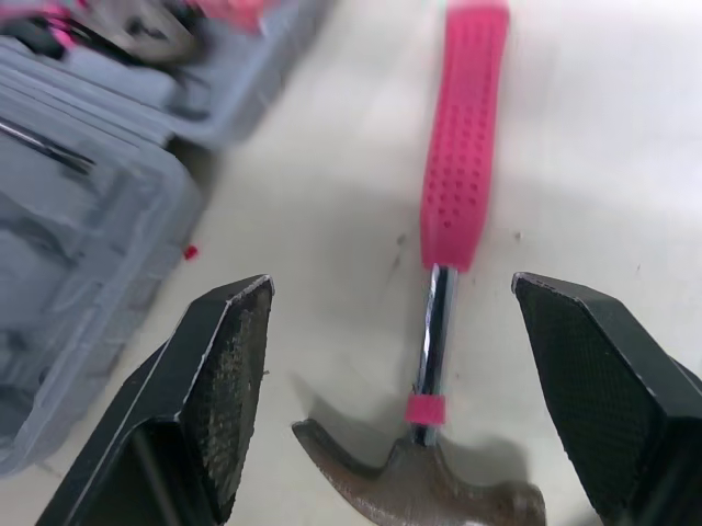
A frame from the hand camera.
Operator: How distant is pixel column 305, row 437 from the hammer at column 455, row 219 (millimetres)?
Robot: ~86 mm
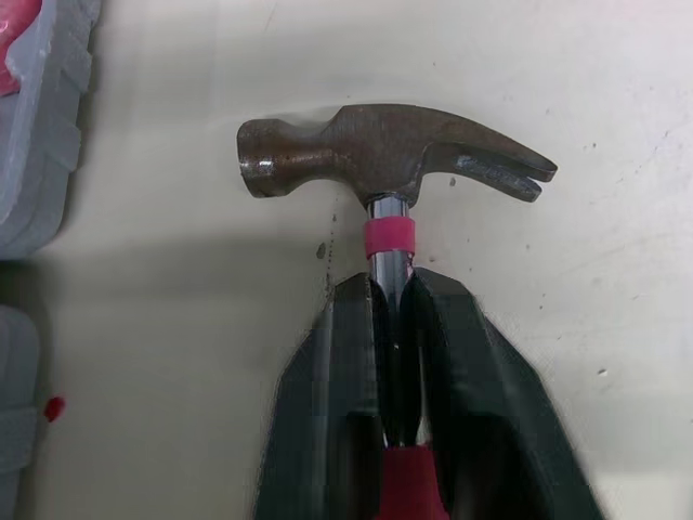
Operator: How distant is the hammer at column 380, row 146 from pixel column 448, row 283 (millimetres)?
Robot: ~38 mm
